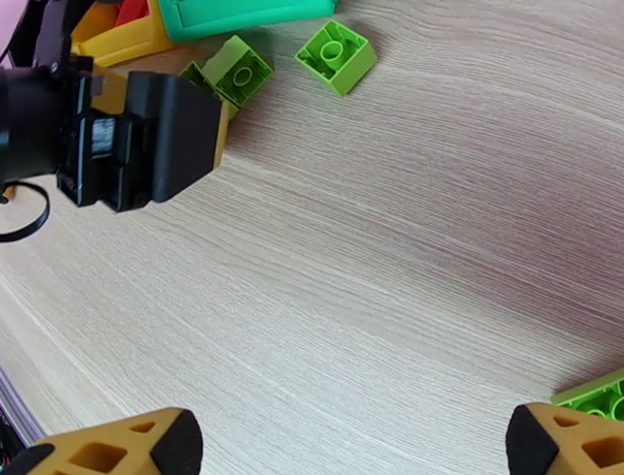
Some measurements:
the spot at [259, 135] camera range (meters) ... 0.256
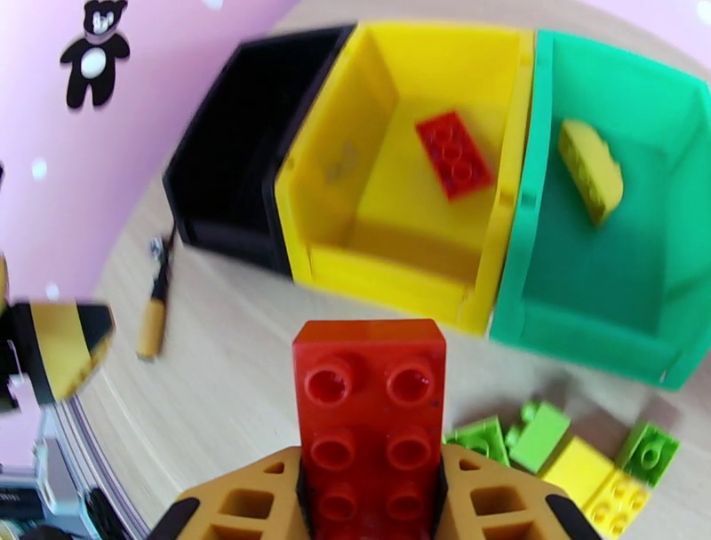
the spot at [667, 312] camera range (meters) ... 0.163
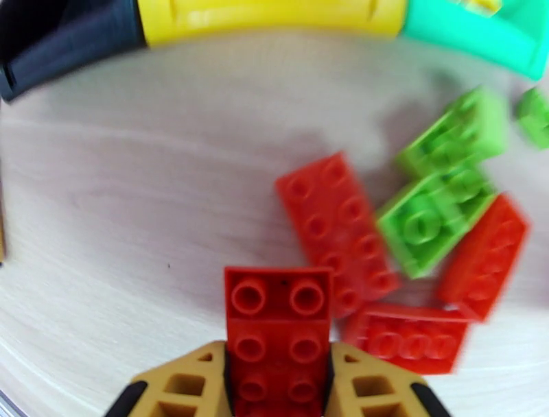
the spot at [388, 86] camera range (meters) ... 0.136
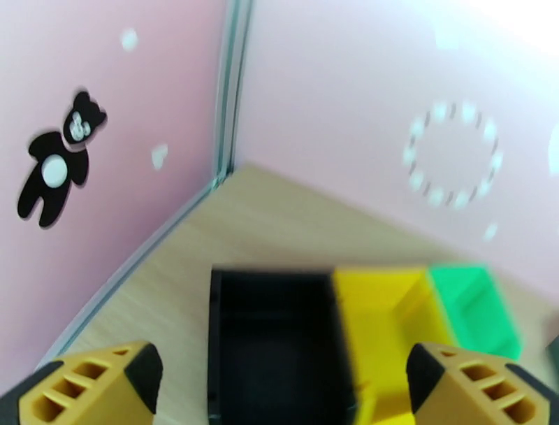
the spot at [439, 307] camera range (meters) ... 0.278
